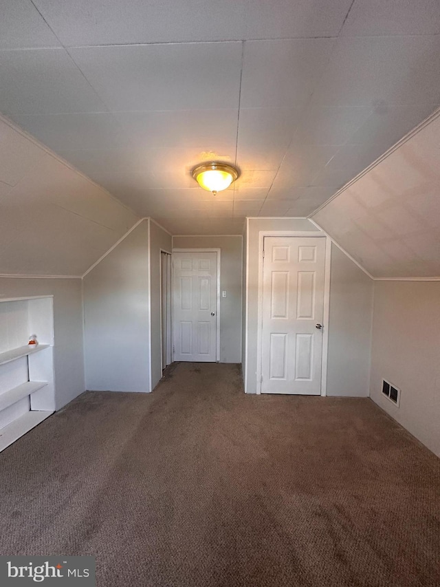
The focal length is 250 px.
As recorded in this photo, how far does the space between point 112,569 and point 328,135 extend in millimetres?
2558

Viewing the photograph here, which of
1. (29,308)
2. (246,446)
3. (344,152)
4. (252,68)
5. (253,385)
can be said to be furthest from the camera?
(253,385)

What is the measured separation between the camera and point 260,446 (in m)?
2.25

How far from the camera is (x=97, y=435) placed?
238 centimetres

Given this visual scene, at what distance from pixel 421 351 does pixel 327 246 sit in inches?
58.7

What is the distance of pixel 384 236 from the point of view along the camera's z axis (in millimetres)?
2189

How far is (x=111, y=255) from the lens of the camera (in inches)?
126

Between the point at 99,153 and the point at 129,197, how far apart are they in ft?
2.66

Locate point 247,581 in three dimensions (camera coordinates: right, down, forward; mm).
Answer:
(139, 1432, 1228)

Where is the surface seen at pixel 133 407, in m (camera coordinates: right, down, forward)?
(-1.04, 1.35, 2.93)

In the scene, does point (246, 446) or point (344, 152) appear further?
point (246, 446)

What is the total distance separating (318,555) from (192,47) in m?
2.43

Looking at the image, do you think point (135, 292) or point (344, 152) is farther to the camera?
point (135, 292)

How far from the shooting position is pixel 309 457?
6.93ft

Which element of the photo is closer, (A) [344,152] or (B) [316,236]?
(A) [344,152]

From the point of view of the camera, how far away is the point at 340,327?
3.15 m

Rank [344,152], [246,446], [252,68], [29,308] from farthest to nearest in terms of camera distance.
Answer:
[29,308], [246,446], [344,152], [252,68]

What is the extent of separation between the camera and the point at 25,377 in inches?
109

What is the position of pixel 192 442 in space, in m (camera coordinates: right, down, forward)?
(-0.26, 1.39, 2.30)

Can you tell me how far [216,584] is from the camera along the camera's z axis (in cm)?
121

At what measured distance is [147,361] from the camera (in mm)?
3254

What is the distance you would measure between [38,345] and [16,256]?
1.12 metres

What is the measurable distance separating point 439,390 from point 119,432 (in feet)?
9.69
